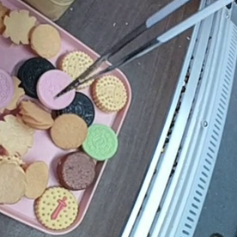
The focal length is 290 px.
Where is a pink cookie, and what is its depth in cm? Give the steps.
Position in the image: (55, 88)
Edges: (48, 71), (61, 108)
Apparent span = √((61 - 48)² + (108 - 71)²) = 39 px
Physical span ≈ 4.3 cm
Distance from the camera = focal length × physical span / apparent span = 290 × 4.3 / 39 = 32.0 cm
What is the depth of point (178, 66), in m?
0.454
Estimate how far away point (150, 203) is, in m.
0.374
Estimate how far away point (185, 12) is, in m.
0.497
